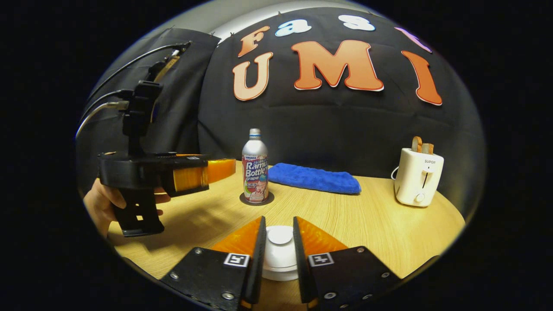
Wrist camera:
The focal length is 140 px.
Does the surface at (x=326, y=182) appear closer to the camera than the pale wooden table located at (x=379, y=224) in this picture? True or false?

false

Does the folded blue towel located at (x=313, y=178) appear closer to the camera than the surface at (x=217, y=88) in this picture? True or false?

true

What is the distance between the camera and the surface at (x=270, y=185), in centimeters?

46.7 cm

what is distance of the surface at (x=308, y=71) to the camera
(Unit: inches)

18.2 in

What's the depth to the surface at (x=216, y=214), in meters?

0.281 m

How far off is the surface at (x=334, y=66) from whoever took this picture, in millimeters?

395 mm

